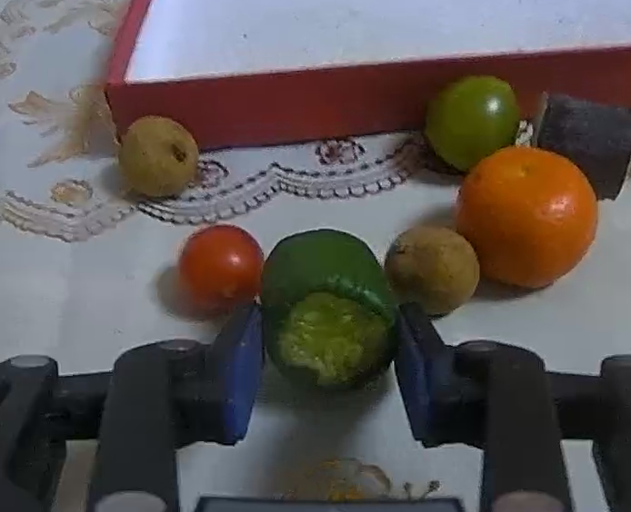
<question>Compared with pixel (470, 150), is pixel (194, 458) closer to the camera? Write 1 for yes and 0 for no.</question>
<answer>1</answer>
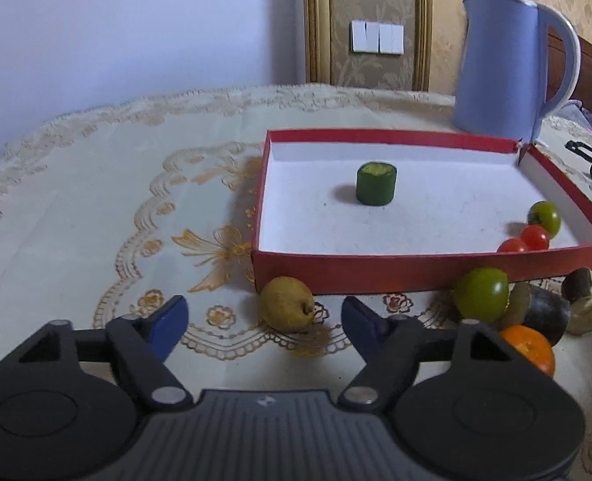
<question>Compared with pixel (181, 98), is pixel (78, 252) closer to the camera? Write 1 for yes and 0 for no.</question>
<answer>1</answer>
